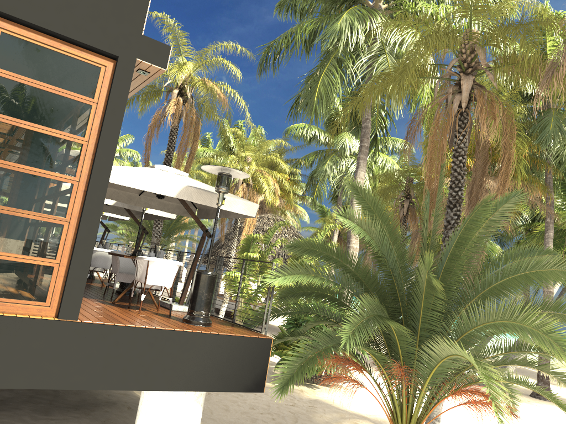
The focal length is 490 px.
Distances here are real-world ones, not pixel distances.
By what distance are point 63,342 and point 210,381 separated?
182 cm

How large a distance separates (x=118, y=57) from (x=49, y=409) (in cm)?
528

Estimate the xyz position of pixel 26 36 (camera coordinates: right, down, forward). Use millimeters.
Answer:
(-2655, -1722, 5079)

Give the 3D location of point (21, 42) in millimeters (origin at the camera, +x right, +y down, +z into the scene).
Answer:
(-2702, -1656, 5071)

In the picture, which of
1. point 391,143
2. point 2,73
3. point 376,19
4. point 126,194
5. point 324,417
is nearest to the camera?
point 2,73

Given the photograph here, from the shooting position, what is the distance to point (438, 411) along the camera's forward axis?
922 centimetres

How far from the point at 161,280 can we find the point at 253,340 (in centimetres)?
160

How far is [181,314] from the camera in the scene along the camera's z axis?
24.7ft

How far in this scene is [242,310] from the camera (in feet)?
49.5

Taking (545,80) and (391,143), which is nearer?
(545,80)

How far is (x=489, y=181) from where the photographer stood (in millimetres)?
18215

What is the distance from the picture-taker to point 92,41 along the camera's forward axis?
17.6ft

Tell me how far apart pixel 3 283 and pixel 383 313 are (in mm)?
4394

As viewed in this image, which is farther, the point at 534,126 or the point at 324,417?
the point at 534,126

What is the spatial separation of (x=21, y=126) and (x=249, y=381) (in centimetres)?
403

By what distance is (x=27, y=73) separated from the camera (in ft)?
16.7

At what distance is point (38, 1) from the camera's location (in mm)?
5088

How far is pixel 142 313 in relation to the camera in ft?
22.4

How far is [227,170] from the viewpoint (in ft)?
23.0

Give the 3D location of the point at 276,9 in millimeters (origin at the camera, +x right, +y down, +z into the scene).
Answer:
(-269, -7512, 19055)

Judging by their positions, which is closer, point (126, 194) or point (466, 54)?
point (126, 194)

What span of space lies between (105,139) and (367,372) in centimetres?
532

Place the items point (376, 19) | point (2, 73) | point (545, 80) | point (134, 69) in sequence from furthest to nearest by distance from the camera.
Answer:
point (376, 19), point (545, 80), point (134, 69), point (2, 73)
